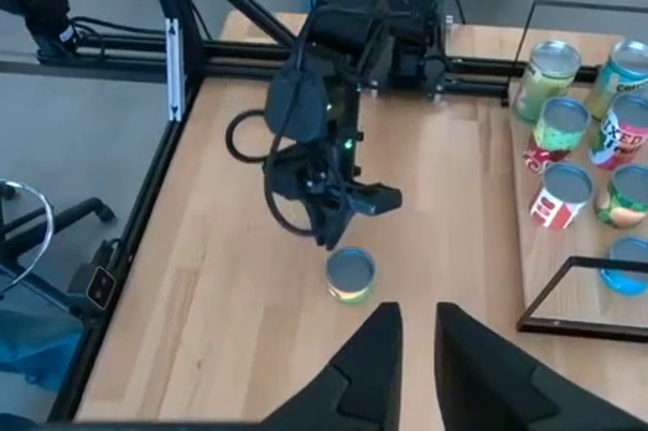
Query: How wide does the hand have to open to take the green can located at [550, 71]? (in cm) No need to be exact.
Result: 6 cm.
